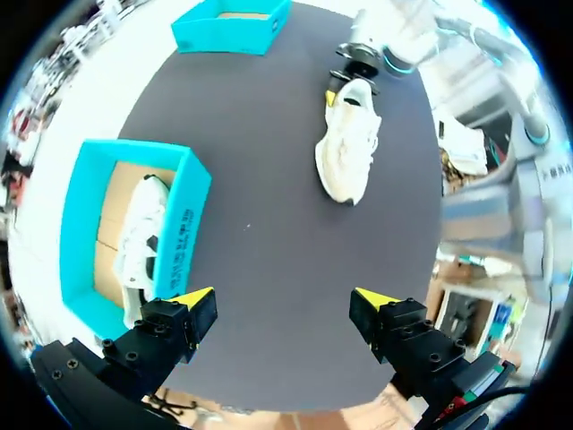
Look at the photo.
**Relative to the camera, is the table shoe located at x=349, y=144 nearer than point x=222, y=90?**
Yes.

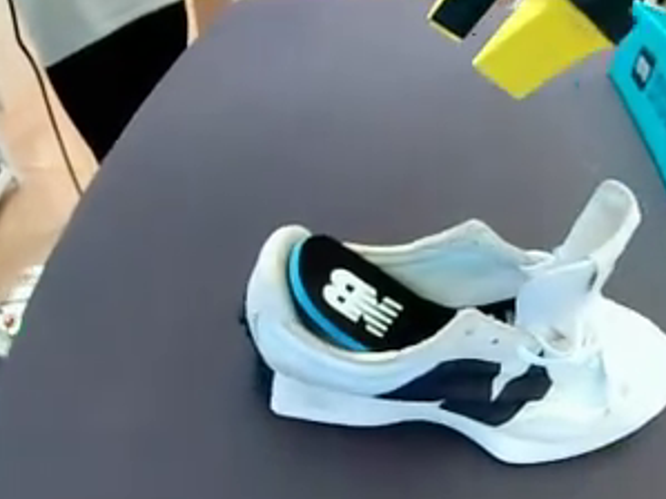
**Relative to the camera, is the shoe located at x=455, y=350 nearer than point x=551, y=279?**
No.

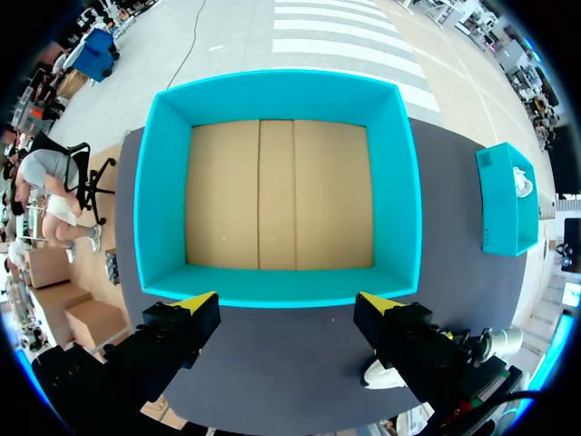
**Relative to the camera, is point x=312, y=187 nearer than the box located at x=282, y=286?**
No.

